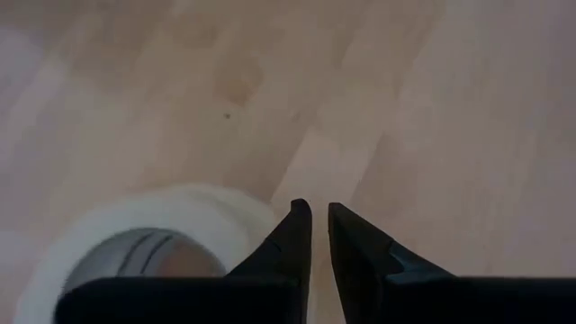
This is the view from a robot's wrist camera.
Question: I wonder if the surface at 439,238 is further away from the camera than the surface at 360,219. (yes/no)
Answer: Yes

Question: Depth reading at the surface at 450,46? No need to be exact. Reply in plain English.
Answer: The depth is 186 millimetres.

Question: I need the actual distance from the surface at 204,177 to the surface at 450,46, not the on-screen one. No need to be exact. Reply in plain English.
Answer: The distance is about 178 millimetres.

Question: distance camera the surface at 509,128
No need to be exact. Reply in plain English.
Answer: Around 174 millimetres.

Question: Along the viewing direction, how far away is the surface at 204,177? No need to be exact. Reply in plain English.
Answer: It's roughly 182 millimetres from the lens.

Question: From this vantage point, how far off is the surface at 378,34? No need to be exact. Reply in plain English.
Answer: The camera is 192 millimetres from the surface at 378,34.

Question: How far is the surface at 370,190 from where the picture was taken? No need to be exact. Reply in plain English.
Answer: Roughly 173 millimetres from the viewpoint.

